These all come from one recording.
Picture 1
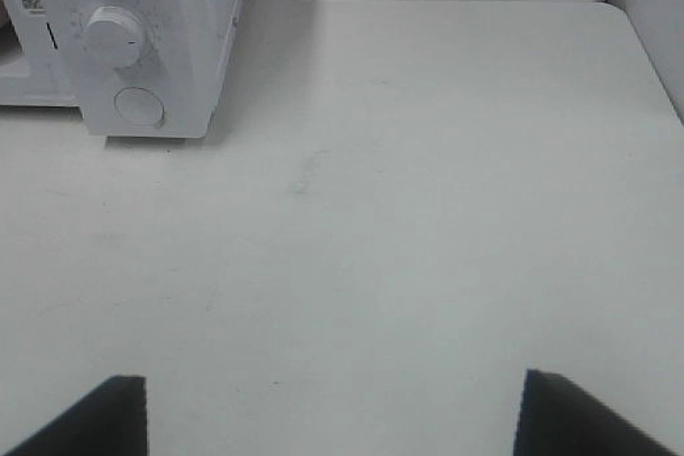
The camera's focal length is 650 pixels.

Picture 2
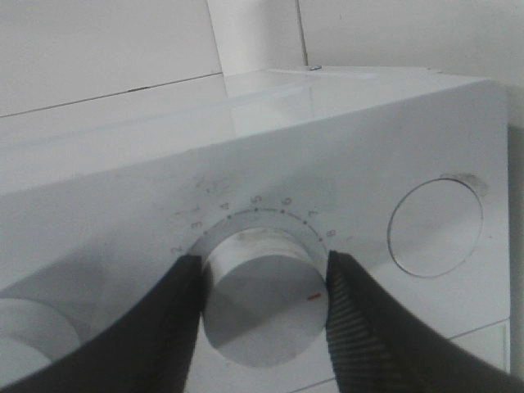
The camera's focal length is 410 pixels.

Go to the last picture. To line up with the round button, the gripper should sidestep right.
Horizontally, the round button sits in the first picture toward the left.
